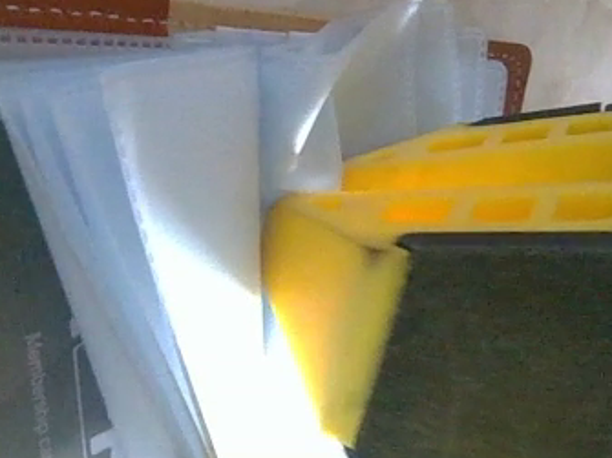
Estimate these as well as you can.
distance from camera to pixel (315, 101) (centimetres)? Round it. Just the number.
12

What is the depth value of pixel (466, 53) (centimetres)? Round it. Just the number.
16

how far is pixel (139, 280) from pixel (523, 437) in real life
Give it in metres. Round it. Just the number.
0.05

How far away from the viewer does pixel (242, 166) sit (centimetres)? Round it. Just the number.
11

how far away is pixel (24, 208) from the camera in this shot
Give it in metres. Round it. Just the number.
0.09

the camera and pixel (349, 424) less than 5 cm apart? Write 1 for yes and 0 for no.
0

